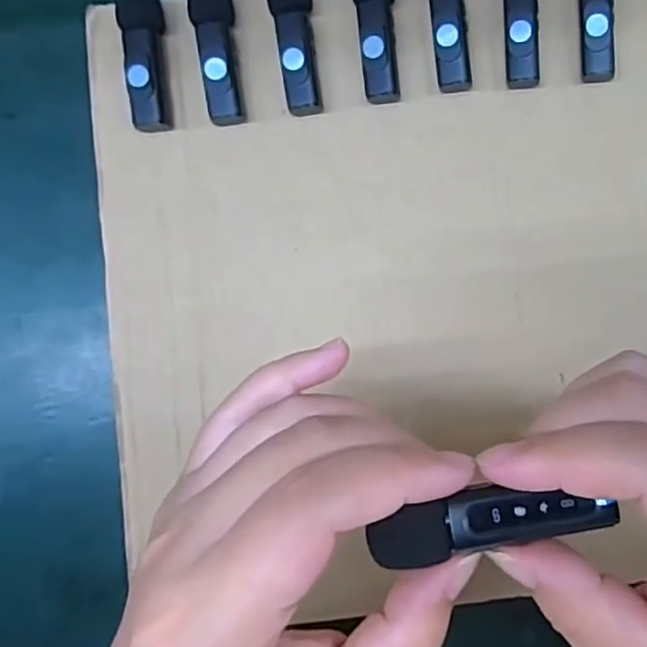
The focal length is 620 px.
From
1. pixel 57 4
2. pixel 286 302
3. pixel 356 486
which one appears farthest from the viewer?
pixel 57 4

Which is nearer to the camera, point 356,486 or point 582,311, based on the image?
point 356,486

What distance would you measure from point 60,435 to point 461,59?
0.271 m

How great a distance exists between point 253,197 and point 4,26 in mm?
167

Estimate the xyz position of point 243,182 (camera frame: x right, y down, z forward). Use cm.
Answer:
(-3.6, -6.8, 30.7)

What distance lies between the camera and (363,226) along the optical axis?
29.4 centimetres

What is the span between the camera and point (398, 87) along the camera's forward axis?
0.281 m

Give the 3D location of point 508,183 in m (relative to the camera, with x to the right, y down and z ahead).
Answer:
(0.088, -0.066, 0.278)

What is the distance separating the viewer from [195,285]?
311mm

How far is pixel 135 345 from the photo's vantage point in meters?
0.312

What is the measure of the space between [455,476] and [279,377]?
0.069 meters

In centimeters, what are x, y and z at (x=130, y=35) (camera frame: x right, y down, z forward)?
(-8.5, -13.3, 30.1)

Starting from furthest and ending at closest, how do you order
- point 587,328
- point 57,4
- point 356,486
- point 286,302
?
point 57,4, point 286,302, point 587,328, point 356,486

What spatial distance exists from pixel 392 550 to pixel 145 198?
0.715ft

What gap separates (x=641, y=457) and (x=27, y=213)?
1.083ft

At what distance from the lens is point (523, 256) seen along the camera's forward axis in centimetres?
27.7

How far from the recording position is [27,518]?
0.351 metres

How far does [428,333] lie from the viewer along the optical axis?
290 millimetres

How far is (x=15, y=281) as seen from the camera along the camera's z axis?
1.174 feet

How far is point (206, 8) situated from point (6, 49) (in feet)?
0.409

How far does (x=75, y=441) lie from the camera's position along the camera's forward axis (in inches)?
13.72

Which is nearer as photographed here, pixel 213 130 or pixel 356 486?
pixel 356 486

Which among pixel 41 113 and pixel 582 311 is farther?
pixel 41 113
